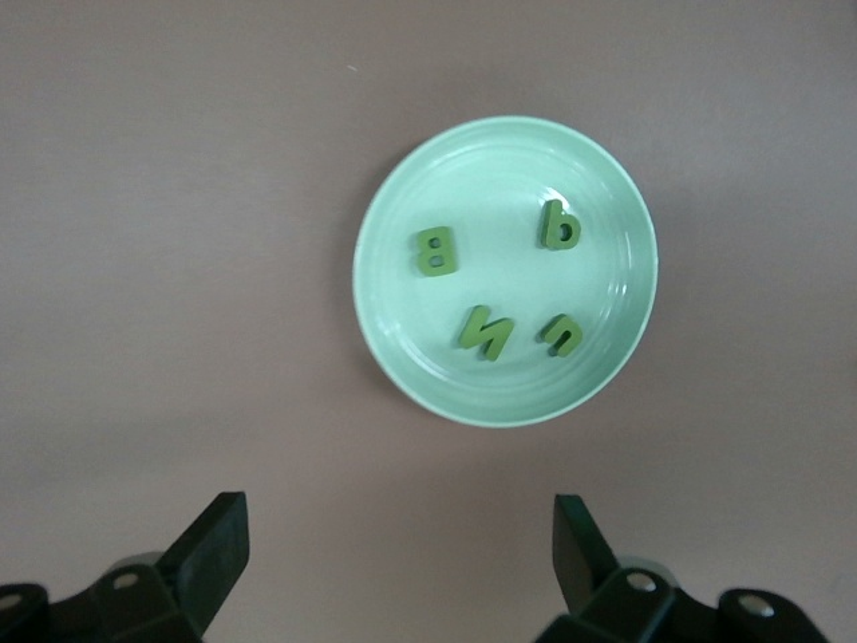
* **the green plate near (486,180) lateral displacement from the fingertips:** Right by 4.6 cm.
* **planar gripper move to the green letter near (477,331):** Right by 4.0 cm, up by 4.2 cm.
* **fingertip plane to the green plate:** 19.2 cm.
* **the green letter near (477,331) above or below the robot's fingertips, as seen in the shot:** Above.
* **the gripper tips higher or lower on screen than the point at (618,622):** Higher.
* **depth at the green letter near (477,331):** 35.5 cm.
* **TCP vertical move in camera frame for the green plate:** Up.
